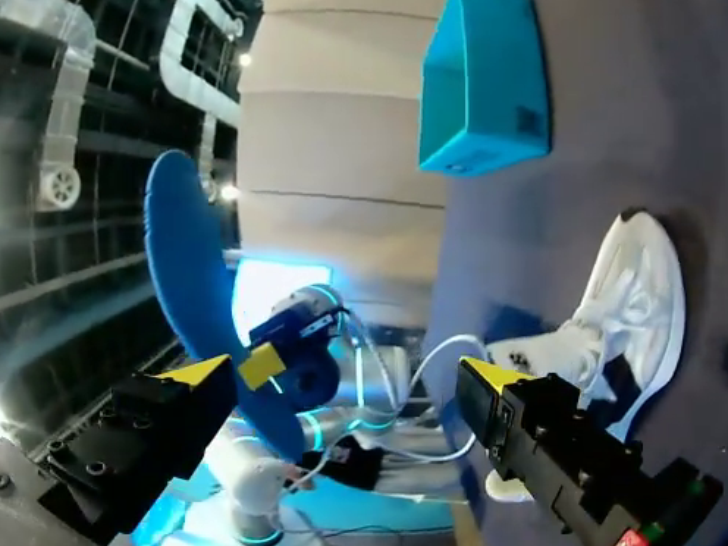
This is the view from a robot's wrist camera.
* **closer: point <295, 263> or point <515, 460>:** point <515, 460>
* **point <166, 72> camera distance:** 12.9 ft
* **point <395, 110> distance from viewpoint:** 5.5 ft
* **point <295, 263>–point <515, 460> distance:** 6.5 ft
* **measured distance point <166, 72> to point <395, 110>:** 17.0 ft
